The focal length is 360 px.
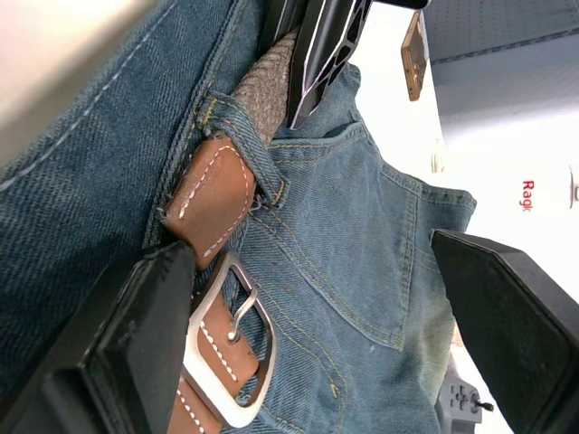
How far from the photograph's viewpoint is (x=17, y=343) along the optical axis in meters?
0.07

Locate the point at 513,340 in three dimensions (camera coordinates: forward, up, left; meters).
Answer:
(0.068, -0.025, -0.044)

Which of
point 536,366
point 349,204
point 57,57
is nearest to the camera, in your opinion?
point 536,366

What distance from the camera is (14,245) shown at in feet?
0.23

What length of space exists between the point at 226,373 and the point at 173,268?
0.153 feet

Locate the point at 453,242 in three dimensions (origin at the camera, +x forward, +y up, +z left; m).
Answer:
(0.093, -0.008, -0.043)

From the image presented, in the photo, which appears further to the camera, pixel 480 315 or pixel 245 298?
pixel 245 298

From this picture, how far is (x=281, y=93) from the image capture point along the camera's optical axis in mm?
131

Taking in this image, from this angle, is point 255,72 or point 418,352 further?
point 418,352

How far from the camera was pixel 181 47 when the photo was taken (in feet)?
0.35

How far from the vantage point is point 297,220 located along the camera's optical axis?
160 mm

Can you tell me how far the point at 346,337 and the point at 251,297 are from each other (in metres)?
0.11

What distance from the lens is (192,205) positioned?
9.2 cm

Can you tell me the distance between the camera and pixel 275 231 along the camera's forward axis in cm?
14.8

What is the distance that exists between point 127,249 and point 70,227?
1.6cm

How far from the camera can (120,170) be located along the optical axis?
0.292ft

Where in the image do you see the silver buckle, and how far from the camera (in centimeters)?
[227,363], 10.6 centimeters

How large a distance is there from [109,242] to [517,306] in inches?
3.59
